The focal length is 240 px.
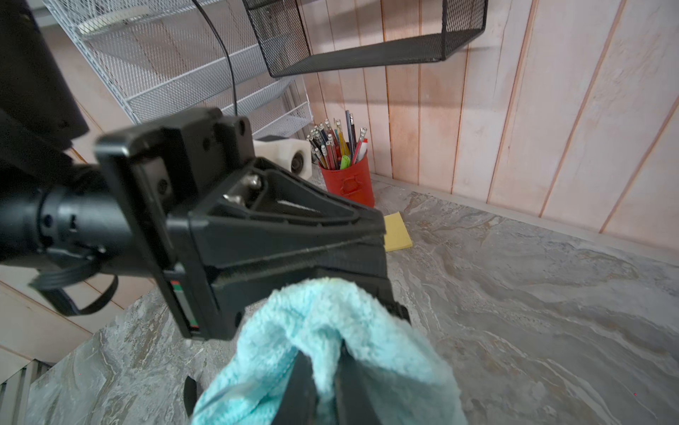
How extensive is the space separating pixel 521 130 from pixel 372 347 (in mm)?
426

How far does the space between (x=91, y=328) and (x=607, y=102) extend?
94.4cm

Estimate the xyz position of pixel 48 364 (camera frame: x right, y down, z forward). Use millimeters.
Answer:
(-559, 292, 478)

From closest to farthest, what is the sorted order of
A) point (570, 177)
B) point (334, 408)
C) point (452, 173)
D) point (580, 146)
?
point (334, 408)
point (580, 146)
point (570, 177)
point (452, 173)

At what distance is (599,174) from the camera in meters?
0.321

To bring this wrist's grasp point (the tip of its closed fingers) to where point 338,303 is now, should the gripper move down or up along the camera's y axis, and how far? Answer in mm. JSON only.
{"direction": "up", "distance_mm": 23}

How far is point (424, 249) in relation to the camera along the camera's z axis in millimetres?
394

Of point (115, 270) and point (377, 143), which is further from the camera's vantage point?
point (377, 143)

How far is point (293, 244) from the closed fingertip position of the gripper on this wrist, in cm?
4.2

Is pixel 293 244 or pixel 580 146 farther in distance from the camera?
pixel 580 146

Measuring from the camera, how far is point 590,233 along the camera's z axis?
0.342m

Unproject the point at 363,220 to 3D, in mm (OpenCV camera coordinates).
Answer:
(18, 5, 113)

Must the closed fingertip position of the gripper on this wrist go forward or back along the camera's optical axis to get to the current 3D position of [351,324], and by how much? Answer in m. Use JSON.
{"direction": "back", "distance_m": 0.020}

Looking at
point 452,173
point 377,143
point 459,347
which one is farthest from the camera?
point 377,143

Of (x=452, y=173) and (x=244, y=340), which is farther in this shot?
(x=452, y=173)

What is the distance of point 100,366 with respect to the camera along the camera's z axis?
0.406 meters

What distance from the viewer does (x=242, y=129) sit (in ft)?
0.412

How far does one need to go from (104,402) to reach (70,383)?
0.347 ft

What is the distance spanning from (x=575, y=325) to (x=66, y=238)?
44.5 centimetres

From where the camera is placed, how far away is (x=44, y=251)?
10.8 centimetres

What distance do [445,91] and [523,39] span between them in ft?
0.372

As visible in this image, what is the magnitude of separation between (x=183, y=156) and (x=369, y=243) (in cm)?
8.8

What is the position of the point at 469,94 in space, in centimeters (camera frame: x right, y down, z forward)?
(23.3, -17.3, 38.1)

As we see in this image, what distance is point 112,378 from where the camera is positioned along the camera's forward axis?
0.383 metres

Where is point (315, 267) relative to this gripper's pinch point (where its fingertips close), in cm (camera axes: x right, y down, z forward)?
(-0.9, -2.7, 1.1)

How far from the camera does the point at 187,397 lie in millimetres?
314

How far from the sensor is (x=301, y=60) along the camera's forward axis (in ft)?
1.653
